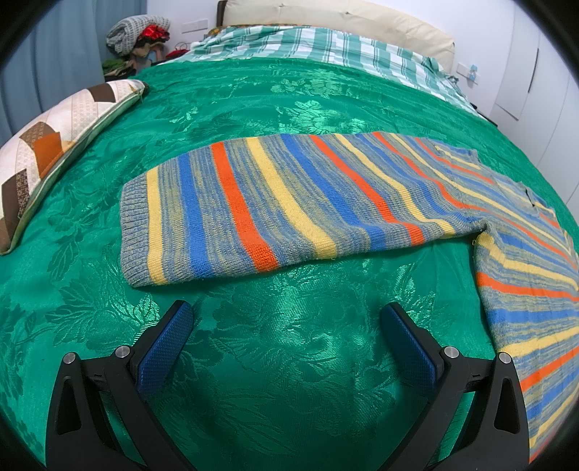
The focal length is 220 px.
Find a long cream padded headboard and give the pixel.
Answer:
(326, 14)

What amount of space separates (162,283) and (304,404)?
7.9cm

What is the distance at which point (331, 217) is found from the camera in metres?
0.112

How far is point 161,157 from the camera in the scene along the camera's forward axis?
0.156 metres

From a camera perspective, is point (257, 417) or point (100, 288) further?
point (100, 288)

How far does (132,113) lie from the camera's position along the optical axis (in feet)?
0.765

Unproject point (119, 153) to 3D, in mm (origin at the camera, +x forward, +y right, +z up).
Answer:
(164, -166, 86)

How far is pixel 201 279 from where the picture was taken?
0.094m

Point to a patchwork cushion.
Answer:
[47, 156]

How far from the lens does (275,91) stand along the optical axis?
26.8 cm

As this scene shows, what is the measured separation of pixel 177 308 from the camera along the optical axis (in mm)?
79

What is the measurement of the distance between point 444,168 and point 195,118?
270mm

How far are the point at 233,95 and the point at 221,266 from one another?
10.42 inches

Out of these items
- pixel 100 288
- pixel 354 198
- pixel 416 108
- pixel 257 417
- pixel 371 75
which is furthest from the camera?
pixel 371 75

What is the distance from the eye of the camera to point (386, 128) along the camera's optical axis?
0.725 feet

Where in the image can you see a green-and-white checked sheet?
(326, 40)

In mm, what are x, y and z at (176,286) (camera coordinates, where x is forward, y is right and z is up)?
(92, -50, -22)

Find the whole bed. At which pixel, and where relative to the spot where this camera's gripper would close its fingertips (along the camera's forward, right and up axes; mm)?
[296, 363], offset (-55, 4, -12)

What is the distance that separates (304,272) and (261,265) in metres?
0.020

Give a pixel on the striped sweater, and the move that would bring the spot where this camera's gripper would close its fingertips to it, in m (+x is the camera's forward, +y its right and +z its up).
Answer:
[290, 203], offset (-0.012, 0.003, 0.054)

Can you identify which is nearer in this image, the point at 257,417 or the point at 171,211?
the point at 257,417

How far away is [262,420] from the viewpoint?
6.1 cm
